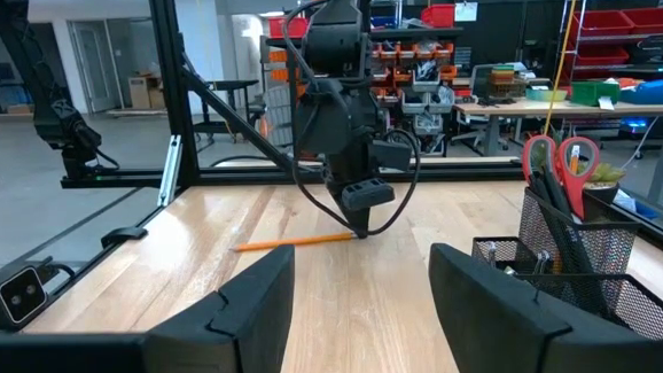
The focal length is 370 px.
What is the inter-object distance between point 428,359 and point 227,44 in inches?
195.12

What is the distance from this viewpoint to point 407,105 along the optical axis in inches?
87.21

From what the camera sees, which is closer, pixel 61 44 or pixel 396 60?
pixel 396 60

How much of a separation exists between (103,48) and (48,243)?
3.645 meters

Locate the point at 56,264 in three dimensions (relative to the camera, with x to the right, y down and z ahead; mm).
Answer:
(-324, 92, 424)

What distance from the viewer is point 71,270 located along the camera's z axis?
0.445 m

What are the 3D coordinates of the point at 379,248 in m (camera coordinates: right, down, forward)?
(0.064, 0.084, 0.498)

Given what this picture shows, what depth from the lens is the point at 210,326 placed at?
59mm

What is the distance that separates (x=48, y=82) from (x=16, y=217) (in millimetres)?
2809

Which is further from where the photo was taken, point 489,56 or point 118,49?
point 118,49

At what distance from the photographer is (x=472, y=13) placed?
4210 millimetres

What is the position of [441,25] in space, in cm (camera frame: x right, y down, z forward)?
(63.7, -93.5, 218.2)

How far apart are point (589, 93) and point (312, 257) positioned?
244.3 centimetres

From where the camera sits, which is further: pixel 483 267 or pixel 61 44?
pixel 61 44

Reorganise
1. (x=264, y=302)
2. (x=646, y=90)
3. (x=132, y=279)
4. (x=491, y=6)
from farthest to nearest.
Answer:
(x=491, y=6), (x=646, y=90), (x=132, y=279), (x=264, y=302)

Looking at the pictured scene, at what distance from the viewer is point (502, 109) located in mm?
2218

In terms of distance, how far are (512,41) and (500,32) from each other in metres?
0.165

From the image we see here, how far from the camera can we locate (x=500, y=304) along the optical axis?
0.228 ft

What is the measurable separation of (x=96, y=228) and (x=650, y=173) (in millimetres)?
4339

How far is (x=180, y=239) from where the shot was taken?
1.748ft

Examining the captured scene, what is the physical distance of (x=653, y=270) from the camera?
0.426 meters

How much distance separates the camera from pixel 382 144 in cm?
49.2

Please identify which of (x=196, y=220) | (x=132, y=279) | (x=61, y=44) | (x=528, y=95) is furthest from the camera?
(x=61, y=44)
